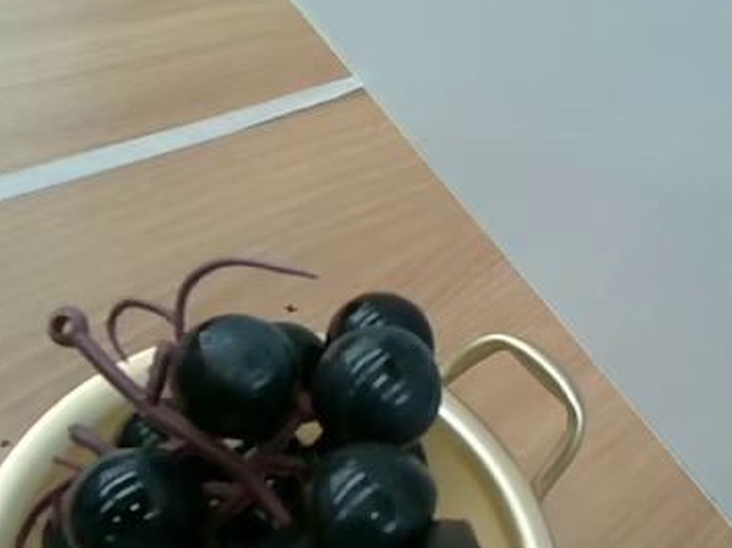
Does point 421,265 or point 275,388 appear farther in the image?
point 421,265

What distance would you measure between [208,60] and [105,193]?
0.11 meters

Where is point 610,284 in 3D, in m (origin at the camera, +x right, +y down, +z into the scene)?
(0.111, 0.005, 0.353)

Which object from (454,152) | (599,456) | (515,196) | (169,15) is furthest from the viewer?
(169,15)

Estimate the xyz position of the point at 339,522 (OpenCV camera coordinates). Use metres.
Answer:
(-0.004, 0.035, 0.110)

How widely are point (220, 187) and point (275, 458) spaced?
0.885ft

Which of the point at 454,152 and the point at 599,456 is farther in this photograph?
the point at 454,152

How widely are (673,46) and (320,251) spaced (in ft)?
0.58

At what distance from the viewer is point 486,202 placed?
0.40m

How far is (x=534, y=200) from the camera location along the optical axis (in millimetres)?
375

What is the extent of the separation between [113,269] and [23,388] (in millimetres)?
63

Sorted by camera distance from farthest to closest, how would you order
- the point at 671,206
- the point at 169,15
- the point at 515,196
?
the point at 169,15 > the point at 515,196 > the point at 671,206

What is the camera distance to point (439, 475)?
0.808 ft

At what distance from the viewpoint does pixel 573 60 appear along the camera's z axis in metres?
0.33

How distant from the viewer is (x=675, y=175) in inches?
12.03

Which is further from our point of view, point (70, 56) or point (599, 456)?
point (70, 56)

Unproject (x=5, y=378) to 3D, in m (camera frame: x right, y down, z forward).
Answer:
(-0.130, 0.039, 0.304)

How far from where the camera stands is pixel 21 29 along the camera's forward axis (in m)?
0.41

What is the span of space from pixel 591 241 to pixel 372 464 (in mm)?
264

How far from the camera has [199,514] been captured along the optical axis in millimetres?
122

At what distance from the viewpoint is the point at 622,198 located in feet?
1.09

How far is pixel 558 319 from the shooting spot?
389 millimetres

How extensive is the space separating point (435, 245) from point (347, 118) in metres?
0.09
